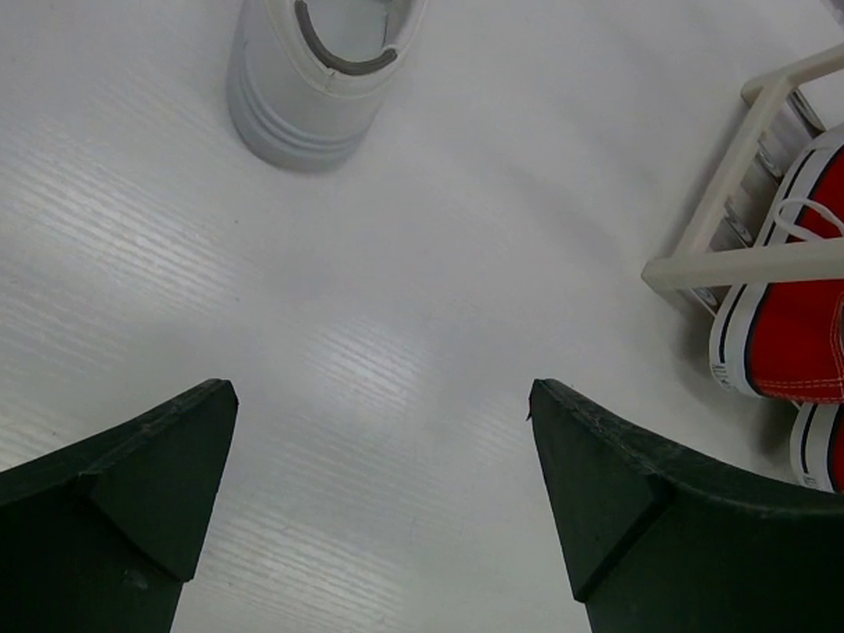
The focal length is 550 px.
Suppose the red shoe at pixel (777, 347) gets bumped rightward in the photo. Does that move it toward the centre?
no
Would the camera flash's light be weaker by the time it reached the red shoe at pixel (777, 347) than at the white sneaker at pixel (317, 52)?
yes
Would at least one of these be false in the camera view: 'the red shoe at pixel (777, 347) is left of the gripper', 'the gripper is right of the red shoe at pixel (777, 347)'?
yes
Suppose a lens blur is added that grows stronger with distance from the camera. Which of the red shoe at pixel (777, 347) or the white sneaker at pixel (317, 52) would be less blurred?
the white sneaker
